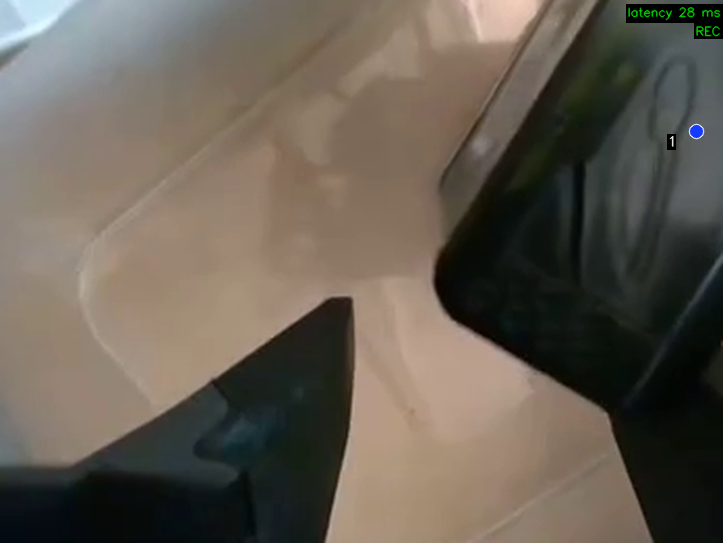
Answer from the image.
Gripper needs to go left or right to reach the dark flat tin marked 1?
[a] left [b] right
[b] right
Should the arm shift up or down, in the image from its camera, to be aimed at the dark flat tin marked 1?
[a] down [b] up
[b] up
